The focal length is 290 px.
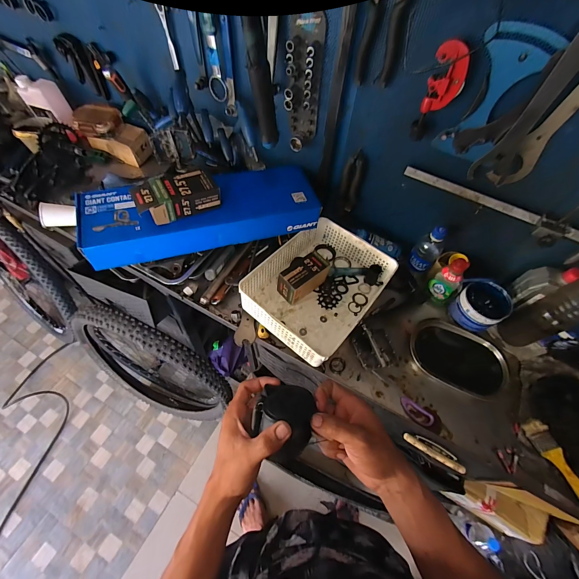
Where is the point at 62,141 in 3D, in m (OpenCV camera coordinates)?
(-0.669, -0.436, 0.854)

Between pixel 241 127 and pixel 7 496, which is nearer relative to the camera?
pixel 241 127

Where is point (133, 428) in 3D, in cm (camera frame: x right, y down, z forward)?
(-70.4, 63.1, 131.4)

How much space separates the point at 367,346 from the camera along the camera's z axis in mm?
659

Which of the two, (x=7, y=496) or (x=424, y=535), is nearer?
(x=424, y=535)

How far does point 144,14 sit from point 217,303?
67.6 cm

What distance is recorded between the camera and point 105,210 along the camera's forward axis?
61.0 centimetres

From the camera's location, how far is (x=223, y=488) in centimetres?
32.6

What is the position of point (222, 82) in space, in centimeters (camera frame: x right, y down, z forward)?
(-15.7, -48.2, 67.5)

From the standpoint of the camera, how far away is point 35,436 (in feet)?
4.167

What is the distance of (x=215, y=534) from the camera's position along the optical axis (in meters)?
0.320

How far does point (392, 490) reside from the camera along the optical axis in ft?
1.097

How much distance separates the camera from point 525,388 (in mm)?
643

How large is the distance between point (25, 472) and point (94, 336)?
63.9cm

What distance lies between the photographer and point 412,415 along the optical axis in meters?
0.601

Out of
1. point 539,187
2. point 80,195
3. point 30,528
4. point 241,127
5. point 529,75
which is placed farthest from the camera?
point 30,528

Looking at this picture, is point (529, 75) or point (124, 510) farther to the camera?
point (124, 510)

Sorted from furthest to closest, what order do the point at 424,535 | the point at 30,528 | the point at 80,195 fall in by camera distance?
the point at 30,528
the point at 80,195
the point at 424,535

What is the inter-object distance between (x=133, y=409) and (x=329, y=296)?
3.848 ft

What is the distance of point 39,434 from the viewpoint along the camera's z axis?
4.194 feet

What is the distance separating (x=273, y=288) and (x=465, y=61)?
54.1 centimetres

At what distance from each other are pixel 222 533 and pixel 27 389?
5.168 feet

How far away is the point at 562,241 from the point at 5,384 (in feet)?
6.980
